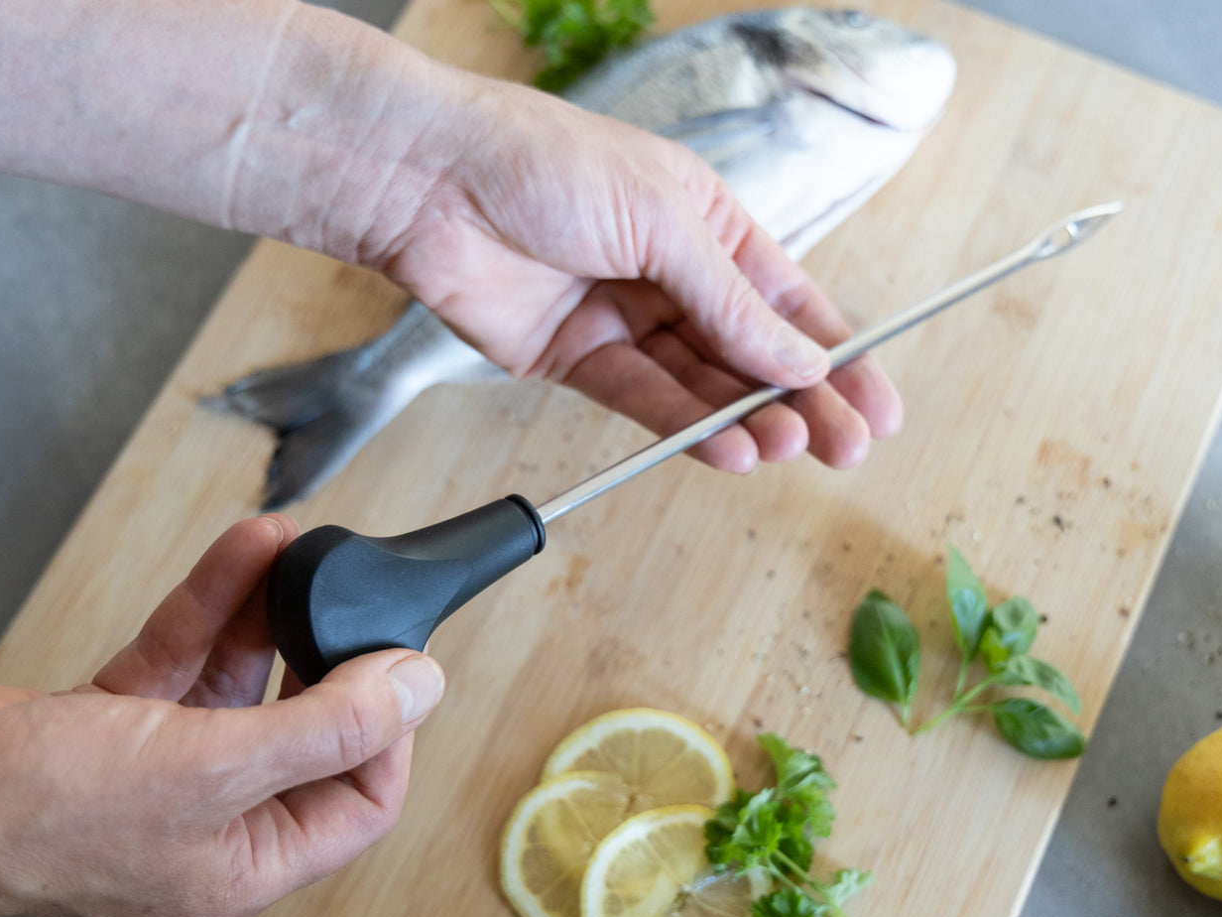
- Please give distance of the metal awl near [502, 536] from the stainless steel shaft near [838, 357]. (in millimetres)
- Roughly 149 mm.
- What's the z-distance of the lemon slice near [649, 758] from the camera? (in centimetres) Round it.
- Roughly 48 cm.
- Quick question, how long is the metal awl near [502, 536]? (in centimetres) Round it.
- Roughly 25 cm.
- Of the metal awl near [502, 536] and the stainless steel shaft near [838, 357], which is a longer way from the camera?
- The stainless steel shaft.
